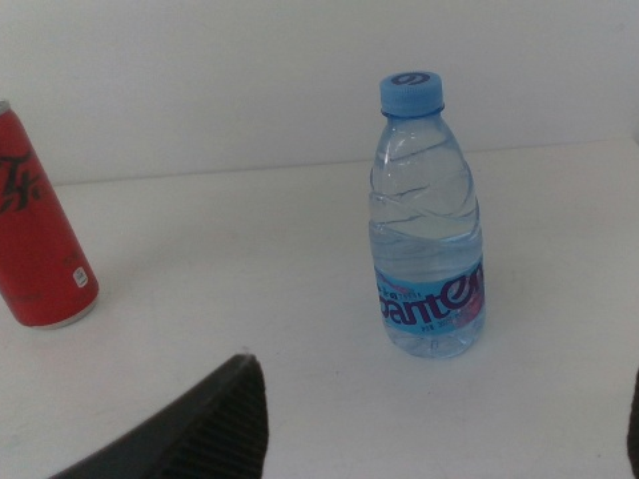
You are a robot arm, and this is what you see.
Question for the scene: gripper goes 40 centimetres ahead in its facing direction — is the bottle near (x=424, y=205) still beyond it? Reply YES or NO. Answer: NO
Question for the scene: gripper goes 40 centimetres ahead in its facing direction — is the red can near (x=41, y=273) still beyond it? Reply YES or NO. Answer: NO
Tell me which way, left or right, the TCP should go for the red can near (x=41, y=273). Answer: Left
